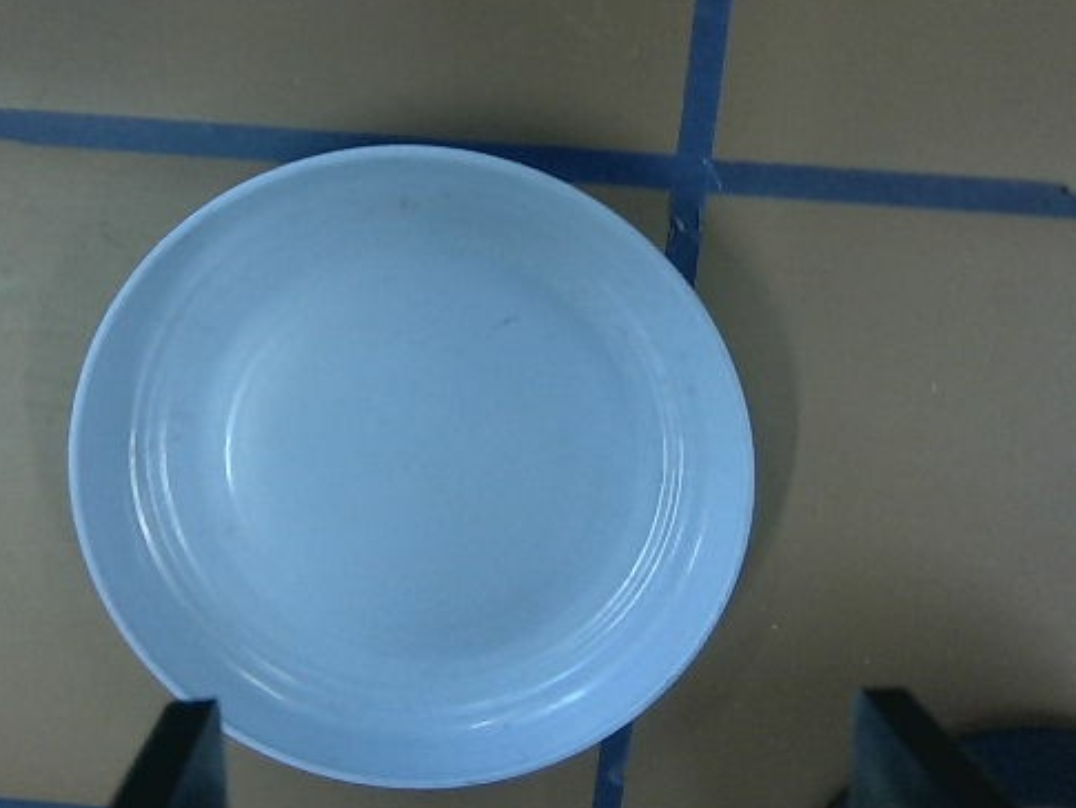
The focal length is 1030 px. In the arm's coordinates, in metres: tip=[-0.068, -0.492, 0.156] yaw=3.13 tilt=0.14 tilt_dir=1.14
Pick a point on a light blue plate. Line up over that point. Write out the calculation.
Light blue plate: pixel (413, 433)
Where the gripper would land: (524, 424)
Gap right in the picture ≈ -0.034 m
Gap up in the picture ≈ -0.003 m
Picture right, in the arm's axes = (cos(yaw), sin(yaw)) = (cos(3.13), sin(3.13)) = (-1.000, 0.012)
Picture up, in the arm's axes = (-sin(yaw), cos(yaw)) = (-0.012, -1.000)
Move = gap right × picture right + gap up × picture up = -0.034 × (-1.000, 0.012) + (-0.003) × (-0.012, -1.000) = (0.034, 0.003) m
New position = tip + move = (-0.068, -0.492) + (0.034, 0.003) = (-0.034, -0.489) m
Length of the move = √(0.034² + 0.003²) = 0.034 m
Lined up before the move (within 0.02 m)? 0.034 ≥ 0.02, so no
